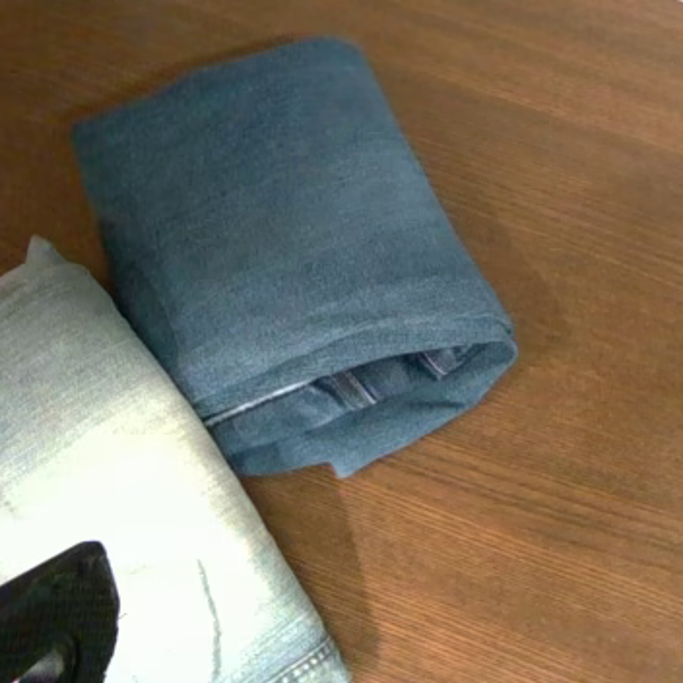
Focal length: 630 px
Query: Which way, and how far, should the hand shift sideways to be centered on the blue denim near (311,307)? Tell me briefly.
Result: Around 0.057 m to the left.
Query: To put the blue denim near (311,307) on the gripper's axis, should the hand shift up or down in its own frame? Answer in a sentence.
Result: For pointing at the blue denim near (311,307), the required vertical shift in the gripper's frame is down.
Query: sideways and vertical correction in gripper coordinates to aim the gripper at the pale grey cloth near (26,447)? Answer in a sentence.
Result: The gripper should go 0.184 m to the left and 0.094 m down.
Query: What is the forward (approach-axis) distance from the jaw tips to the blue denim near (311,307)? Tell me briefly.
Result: Around 0.220 m forward.
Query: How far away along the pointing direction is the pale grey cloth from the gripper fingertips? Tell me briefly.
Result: Estimated 0.168 m.
